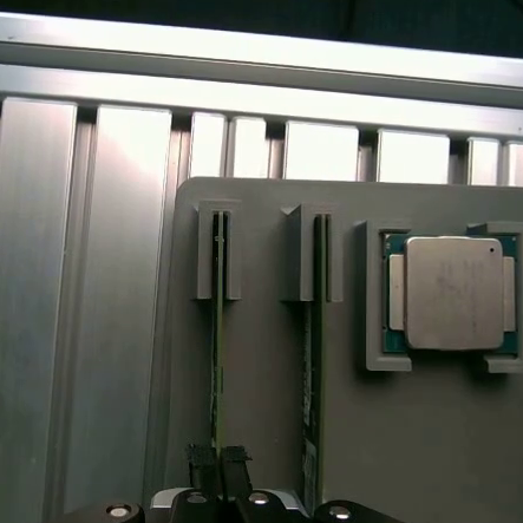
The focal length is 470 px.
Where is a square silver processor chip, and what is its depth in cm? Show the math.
Location: (453, 273)
Opposite edges: (454, 237), (454, 350)
Size in pixels = 350 - 237 = 113 px
Real size: about 4.2 cm
Depth = focal length * real size / size in pixels = 470 * 4.2 / 113 = 17.5 cm
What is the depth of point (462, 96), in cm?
20.2
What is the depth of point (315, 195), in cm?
18.8
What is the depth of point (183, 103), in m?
0.196
